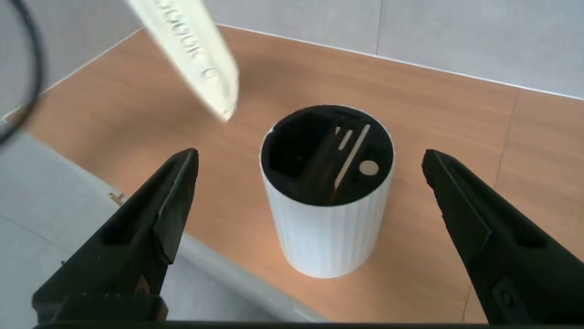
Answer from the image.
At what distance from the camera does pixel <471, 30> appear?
22.3 in

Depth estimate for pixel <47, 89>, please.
31.8 in

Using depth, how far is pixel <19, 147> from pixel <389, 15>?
39.6 in

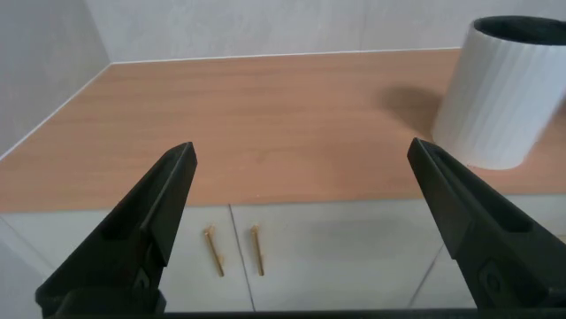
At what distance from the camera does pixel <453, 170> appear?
4.1 in

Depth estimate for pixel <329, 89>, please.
26.9 in

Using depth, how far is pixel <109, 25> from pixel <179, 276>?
28.1 in

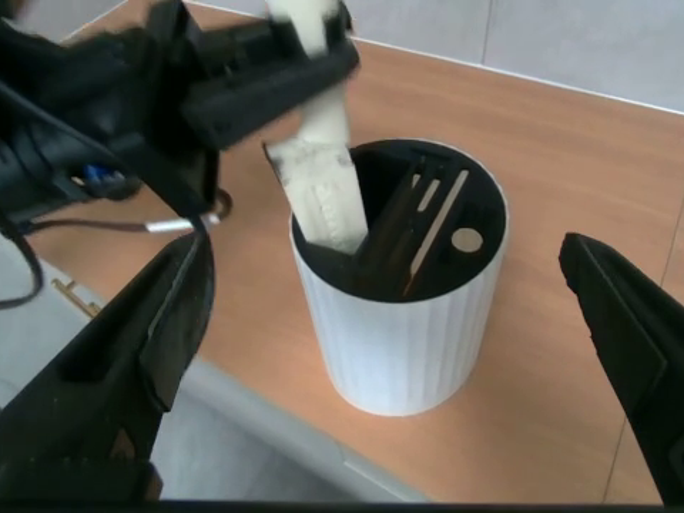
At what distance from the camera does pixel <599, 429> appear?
15.3 in

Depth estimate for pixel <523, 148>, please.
24.2 in

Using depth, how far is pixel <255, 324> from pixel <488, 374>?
9.6 in

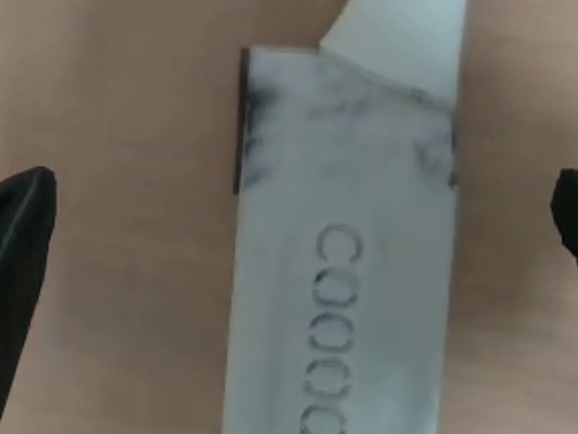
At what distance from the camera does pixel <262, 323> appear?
4.8 in

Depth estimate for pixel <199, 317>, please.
5.3 in

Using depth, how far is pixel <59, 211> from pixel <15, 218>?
1.4 in

